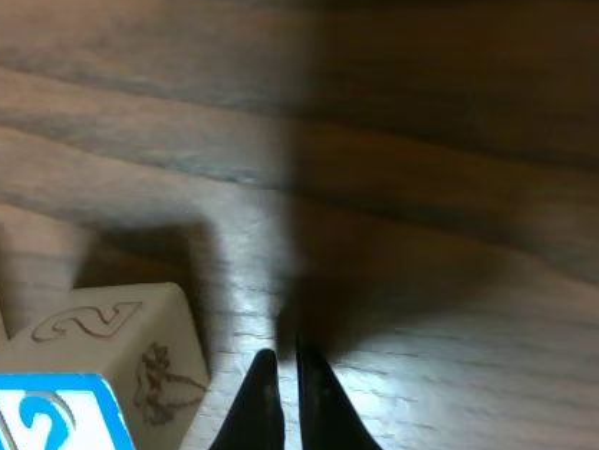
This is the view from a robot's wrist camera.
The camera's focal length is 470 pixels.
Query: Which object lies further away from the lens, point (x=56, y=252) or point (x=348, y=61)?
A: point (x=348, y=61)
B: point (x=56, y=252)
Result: B
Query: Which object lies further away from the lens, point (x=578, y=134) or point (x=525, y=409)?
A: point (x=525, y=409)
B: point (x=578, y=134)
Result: A
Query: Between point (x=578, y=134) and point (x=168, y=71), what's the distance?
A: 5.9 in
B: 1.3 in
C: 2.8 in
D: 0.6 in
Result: C
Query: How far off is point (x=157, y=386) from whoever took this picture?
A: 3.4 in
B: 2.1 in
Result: A
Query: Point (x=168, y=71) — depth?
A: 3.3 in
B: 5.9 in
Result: A
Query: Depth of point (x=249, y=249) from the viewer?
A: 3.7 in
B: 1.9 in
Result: A
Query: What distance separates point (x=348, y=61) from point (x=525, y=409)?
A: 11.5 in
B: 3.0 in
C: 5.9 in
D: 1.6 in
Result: B
